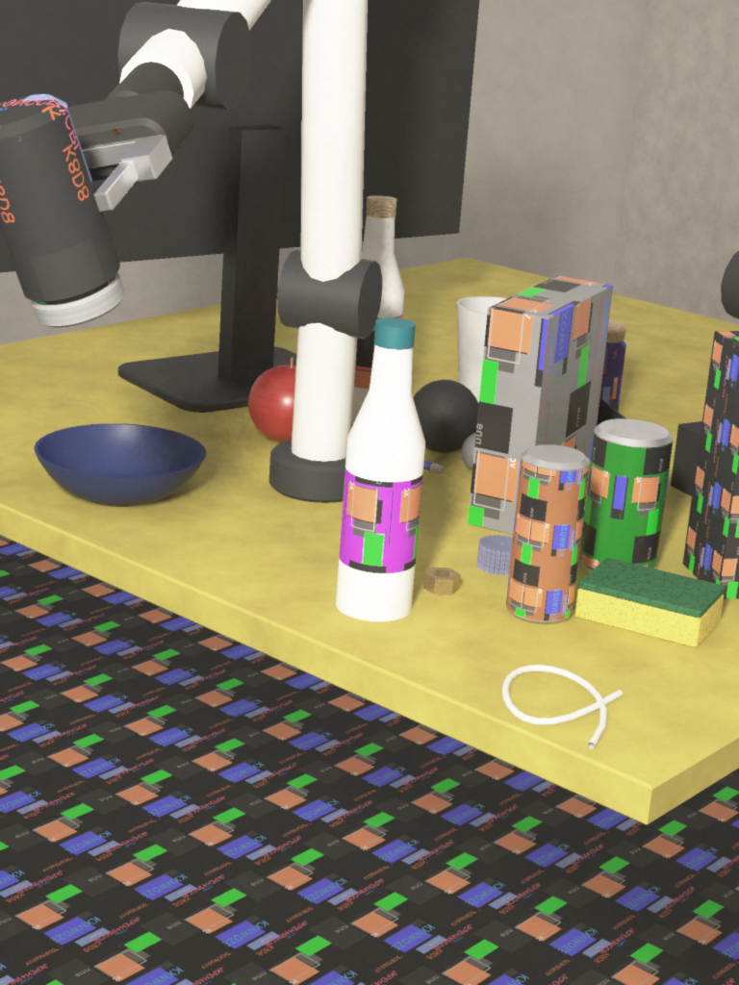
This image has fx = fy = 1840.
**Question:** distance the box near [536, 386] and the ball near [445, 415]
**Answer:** They're about 22 cm apart.

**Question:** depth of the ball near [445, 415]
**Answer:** About 180 cm from the camera.

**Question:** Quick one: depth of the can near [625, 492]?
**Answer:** Maybe 153 cm.

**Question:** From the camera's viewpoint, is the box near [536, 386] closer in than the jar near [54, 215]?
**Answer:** Nope

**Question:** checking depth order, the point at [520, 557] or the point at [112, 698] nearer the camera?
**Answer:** The point at [520, 557], I think.

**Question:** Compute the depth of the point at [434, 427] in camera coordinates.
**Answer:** Maybe 180 cm.

